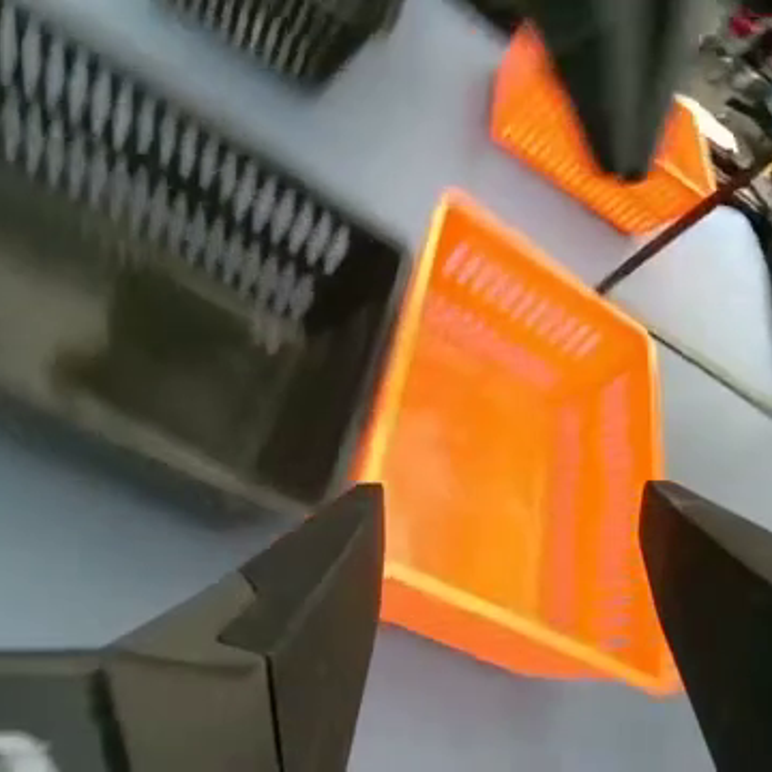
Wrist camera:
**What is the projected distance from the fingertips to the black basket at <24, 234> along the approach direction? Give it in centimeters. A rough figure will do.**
12

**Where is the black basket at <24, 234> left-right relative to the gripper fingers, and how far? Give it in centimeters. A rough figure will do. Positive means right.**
-14

